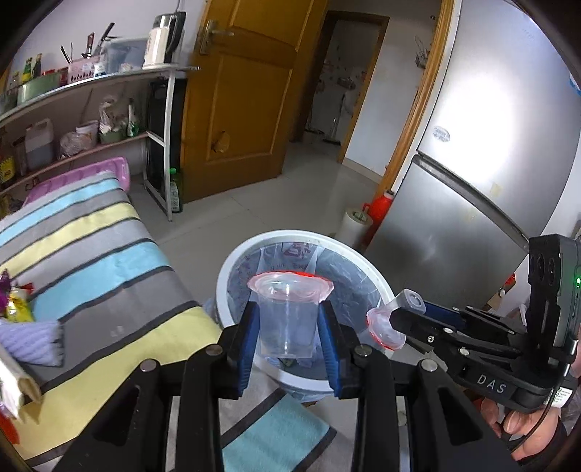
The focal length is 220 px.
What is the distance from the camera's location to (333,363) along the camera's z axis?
0.251ft

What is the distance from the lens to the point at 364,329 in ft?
1.03

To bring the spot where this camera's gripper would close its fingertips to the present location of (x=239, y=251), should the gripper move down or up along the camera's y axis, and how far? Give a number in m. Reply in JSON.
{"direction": "up", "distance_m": 0.032}

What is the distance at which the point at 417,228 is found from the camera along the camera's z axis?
0.61m

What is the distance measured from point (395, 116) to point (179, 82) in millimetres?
1990

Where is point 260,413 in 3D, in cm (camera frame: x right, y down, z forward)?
(-1.8, 11.2, 12.2)

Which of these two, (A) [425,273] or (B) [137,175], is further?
(B) [137,175]

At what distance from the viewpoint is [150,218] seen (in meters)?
0.97

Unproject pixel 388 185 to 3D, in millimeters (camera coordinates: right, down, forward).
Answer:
(560, -355, 1112)

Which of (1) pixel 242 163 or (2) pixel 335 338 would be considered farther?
(1) pixel 242 163

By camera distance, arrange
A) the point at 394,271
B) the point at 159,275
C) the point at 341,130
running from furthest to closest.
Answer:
the point at 341,130 → the point at 394,271 → the point at 159,275

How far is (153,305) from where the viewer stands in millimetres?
162

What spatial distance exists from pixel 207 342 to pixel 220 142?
1.16 meters

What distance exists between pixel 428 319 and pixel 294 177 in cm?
173.0

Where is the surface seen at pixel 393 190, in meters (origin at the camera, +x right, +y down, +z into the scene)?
(0.583, -0.326, 1.107)

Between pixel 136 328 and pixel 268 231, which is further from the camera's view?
pixel 268 231

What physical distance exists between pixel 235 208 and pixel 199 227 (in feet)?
0.86

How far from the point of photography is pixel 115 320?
0.14 metres

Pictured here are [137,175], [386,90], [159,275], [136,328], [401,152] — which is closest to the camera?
[136,328]

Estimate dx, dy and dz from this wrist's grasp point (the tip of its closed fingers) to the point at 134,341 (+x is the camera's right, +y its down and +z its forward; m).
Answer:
(-0.118, 0.037, 0.002)

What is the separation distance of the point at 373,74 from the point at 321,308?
2.58m

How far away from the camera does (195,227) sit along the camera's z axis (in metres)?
1.02

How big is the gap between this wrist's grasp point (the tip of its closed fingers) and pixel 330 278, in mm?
265

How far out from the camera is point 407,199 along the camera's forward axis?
60.0 cm

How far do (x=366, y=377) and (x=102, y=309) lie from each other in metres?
0.20

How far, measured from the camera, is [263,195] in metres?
1.39

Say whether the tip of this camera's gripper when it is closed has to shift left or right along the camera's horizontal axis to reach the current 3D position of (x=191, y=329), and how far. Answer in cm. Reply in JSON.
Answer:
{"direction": "left", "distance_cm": 7.6}
